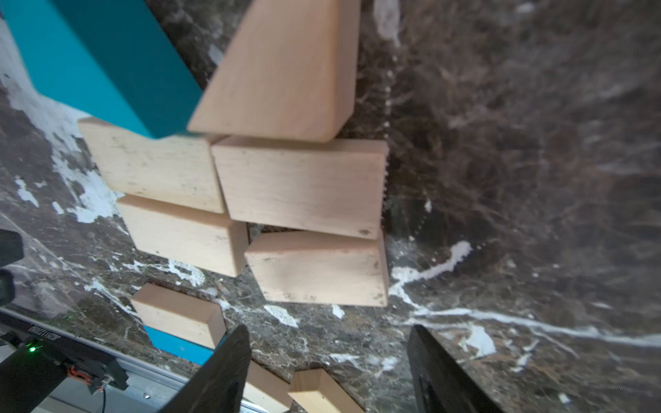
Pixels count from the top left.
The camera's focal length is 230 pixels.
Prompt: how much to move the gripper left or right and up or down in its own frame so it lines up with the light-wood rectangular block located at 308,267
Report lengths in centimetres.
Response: The gripper should go 0.9cm to the left and 2.3cm up.

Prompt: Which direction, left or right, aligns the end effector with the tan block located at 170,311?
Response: Left, as far as I can tell.

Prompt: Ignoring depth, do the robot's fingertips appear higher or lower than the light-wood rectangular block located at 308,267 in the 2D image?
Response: In the 2D image, the robot's fingertips appear lower than the light-wood rectangular block located at 308,267.

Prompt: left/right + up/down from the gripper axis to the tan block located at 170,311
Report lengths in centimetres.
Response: To center the tan block located at 170,311 on the tool axis, the gripper moves 10.3cm to the left and 3.6cm down.

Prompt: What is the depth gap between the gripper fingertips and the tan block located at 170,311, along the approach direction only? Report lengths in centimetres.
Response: Looks like 4.3cm.

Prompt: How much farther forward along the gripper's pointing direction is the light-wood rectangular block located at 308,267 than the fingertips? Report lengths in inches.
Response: Approx. 0.6in.

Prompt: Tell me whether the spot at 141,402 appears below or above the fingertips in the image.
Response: The spot at 141,402 appears below the fingertips in the image.

